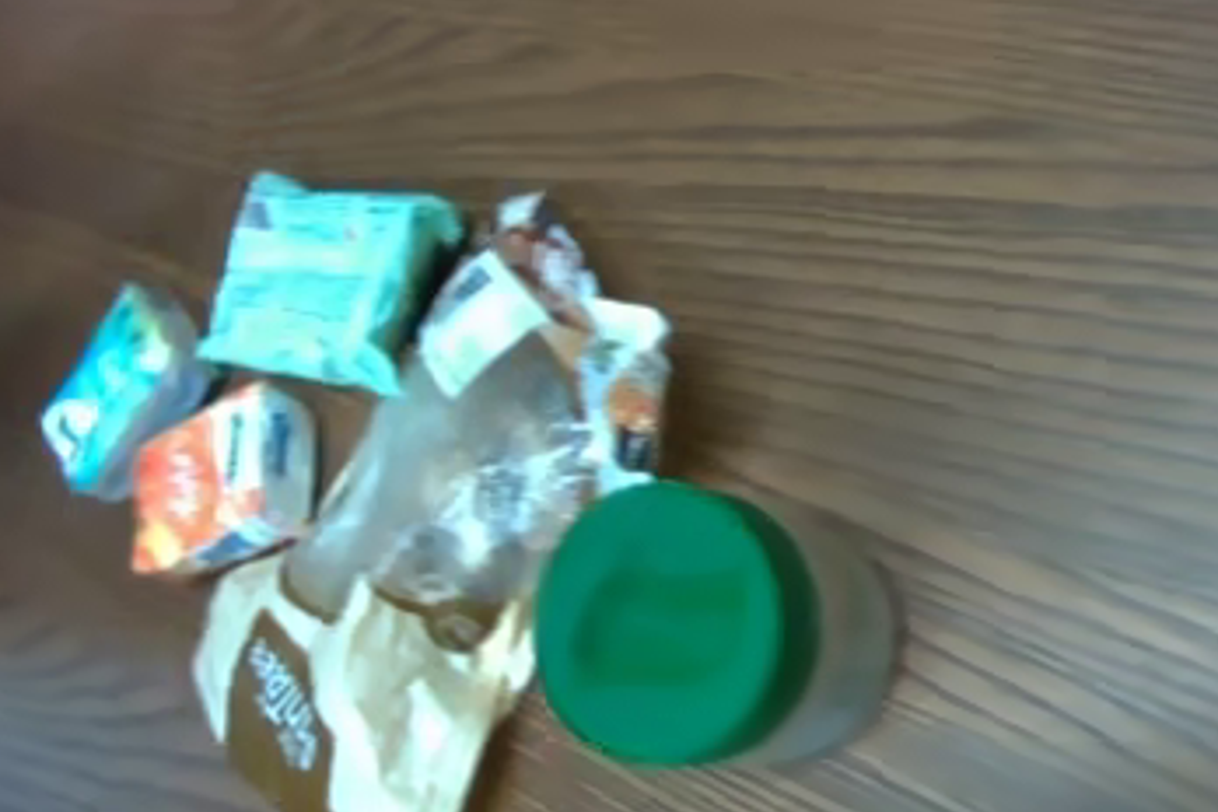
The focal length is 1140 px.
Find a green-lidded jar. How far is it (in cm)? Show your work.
Position in the image: (719, 631)
Endpoints: (717, 495), (717, 761)
Size in the image = 761 - 495 = 266 px
Real size ~ 5.9 cm
Depth = focal length * real size / size in the image = 1140 * 5.9 / 266 = 25.3 cm
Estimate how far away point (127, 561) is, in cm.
46.6
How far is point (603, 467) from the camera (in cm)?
32.9
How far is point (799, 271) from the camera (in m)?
0.35
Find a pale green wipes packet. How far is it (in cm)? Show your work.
Position in the image: (330, 253)
Endpoints: (311, 376), (353, 195)
Size in the image = sqrt((353 - 311)**2 + (376 - 195)**2) = 186 px
Real size ~ 6.6 cm
Depth = focal length * real size / size in the image = 1140 * 6.6 / 186 = 40.5 cm
